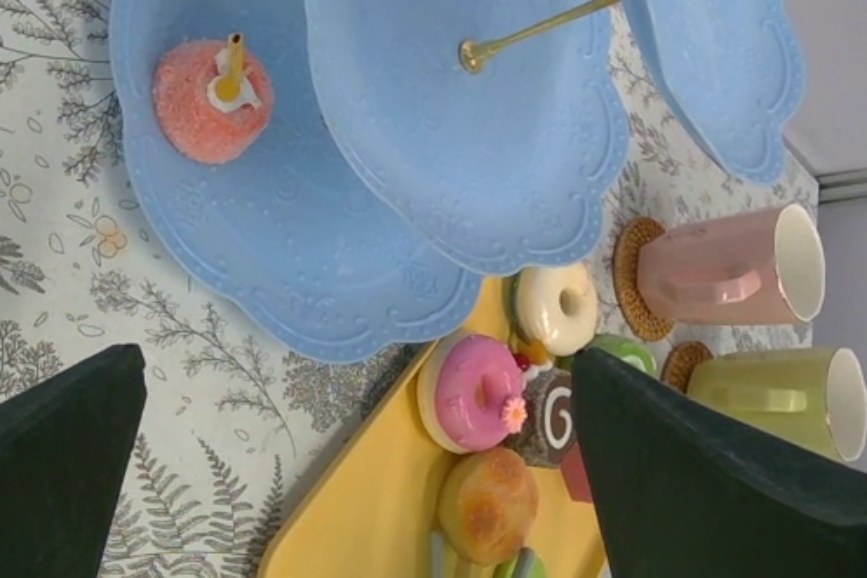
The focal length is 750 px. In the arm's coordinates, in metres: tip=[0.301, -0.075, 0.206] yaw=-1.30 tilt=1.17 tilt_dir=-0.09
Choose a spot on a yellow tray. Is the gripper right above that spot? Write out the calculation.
Yellow tray: at (342, 571)
Going straight down, the gripper lands at: (46, 375)
Error right in the picture ≈ 0.152 m
Error up in the picture ≈ -0.096 m
Picture right, in the arm's axes = (cos(yaw), sin(yaw)) = (cos(-1.30), sin(-1.30)) = (0.267, -0.964)
Picture up, in the arm's axes = (-sin(yaw), cos(yaw)) = (0.964, 0.267)
Move = error right × picture right + error up × picture up = 0.152 × (0.267, -0.964) + (-0.096) × (0.964, 0.267) = (-0.052, -0.172) m
Goal = tip + move = (0.301, -0.075) + (-0.052, -0.172) = (0.249, -0.247) m
Length of the move = √((-0.052)² + (-0.172)²) = 0.180 m
Lined up (within 0.02 m)? 0.180 ≥ 0.02, so no
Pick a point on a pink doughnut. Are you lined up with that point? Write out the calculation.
Pink doughnut: at (470, 380)
Going straight down, the gripper lands at: (46, 375)
Error right in the picture ≈ 0.214 m
Error up in the picture ≈ 0.001 m
Picture right, in the arm's axes = (cos(yaw), sin(yaw)) = (cos(-1.30), sin(-1.30)) = (0.267, -0.964)
Picture up, in the arm's axes = (-sin(yaw), cos(yaw)) = (0.964, 0.267)
Move = error right × picture right + error up × picture up = 0.214 × (0.267, -0.964) + 0.001 × (0.964, 0.267) = (0.058, -0.206) m
Goal = tip + move = (0.301, -0.075) + (0.058, -0.206) = (0.359, -0.281) m
Length of the move = √(0.058² + (-0.206)²) = 0.214 m
Lined up (within 0.02 m)? 0.214 ≥ 0.02, so no
